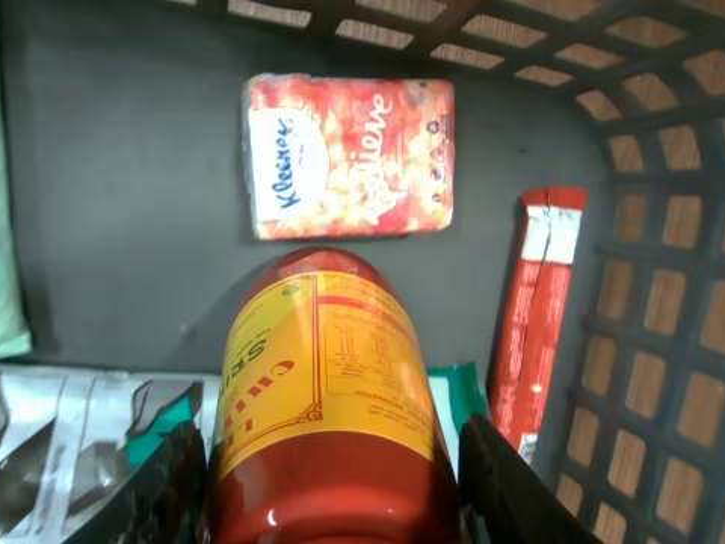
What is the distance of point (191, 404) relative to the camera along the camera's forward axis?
0.565 ft

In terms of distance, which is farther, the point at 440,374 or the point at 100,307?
the point at 440,374

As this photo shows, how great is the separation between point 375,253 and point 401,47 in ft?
0.258

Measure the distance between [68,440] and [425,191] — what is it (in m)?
0.147

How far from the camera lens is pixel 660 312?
0.195 m

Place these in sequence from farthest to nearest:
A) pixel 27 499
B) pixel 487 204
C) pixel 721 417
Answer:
1. pixel 487 204
2. pixel 721 417
3. pixel 27 499

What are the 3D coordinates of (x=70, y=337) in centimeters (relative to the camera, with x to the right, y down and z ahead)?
(-10.8, 2.4, 17.8)

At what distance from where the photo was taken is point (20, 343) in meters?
0.161

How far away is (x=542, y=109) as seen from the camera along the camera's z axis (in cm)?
20.9

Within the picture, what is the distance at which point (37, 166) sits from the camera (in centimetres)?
16.5

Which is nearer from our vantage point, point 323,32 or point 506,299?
point 323,32

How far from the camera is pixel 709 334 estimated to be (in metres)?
0.178

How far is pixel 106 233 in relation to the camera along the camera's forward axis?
17.5cm

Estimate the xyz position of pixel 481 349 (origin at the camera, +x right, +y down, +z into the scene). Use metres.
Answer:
(0.055, 0.036, 0.228)

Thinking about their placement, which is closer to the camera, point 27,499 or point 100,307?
point 27,499

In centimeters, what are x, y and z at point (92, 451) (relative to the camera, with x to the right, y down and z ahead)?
(-8.8, 5.8, 15.7)

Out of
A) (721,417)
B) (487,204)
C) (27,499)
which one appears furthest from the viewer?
(487,204)

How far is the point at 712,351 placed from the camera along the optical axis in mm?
176

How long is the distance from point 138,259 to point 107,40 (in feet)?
0.250

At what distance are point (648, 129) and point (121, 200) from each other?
0.647 ft

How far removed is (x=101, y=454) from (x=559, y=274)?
0.632ft

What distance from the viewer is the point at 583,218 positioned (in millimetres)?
221
